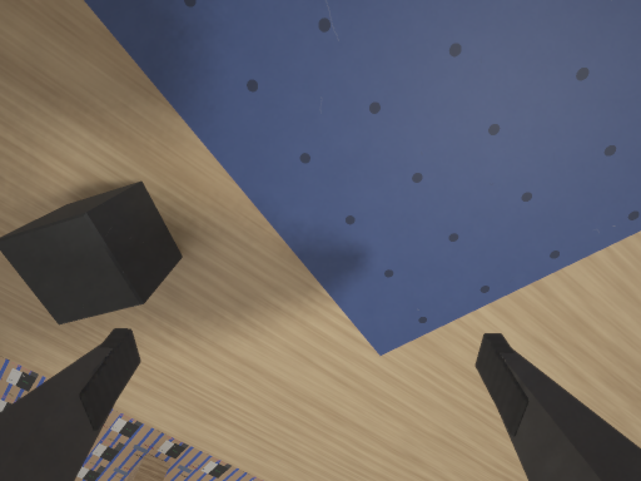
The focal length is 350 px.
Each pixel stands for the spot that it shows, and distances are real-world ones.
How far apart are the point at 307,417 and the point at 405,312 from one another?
0.09m

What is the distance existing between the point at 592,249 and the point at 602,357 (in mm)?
67

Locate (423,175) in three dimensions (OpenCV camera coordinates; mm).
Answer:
(41, -26, 137)

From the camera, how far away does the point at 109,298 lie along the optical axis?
124 mm

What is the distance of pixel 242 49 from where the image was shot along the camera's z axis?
0.12 metres

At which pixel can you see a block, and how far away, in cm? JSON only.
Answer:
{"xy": [94, 253], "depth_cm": 11.6}

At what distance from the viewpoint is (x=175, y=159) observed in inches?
5.46

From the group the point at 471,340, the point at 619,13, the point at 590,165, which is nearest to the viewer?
the point at 619,13

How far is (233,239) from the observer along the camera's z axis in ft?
0.50

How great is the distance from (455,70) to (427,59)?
0.035 feet

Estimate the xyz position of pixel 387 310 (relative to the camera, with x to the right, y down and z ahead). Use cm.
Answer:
(3.2, 3.3, 16.6)

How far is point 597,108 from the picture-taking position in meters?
0.12

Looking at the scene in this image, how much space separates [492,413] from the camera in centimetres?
19.6

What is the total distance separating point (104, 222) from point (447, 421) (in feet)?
0.66

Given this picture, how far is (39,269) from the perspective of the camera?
0.12 m

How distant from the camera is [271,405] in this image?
0.20 meters

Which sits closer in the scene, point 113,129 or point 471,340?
point 113,129

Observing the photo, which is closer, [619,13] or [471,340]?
[619,13]
